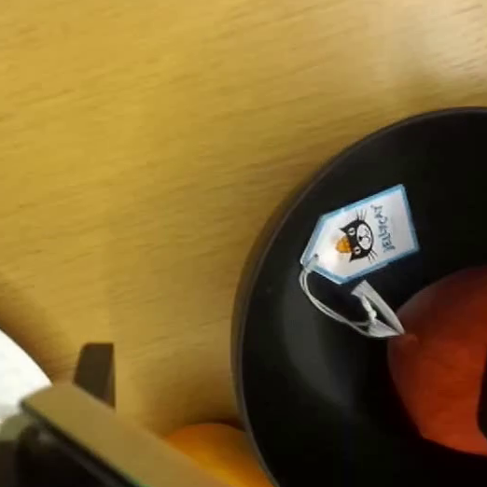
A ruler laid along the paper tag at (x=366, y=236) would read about 5 cm.
